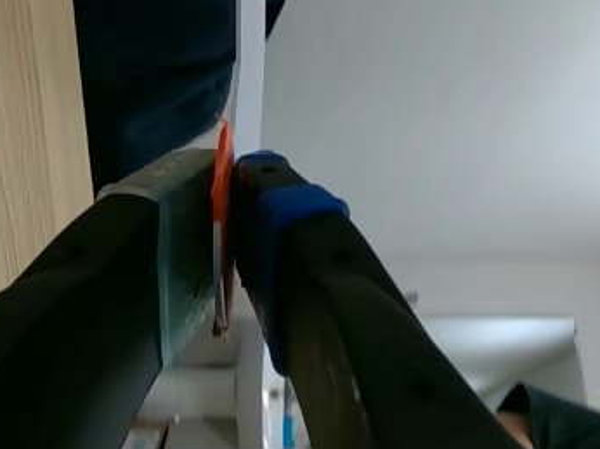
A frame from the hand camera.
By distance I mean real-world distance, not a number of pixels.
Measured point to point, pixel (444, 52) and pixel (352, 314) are 146 centimeters apart.
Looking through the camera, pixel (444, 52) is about 145 centimeters away.
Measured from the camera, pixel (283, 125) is 174 centimeters away.
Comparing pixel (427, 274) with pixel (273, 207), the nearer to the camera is pixel (273, 207).
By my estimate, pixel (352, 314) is 8 centimeters from the camera.
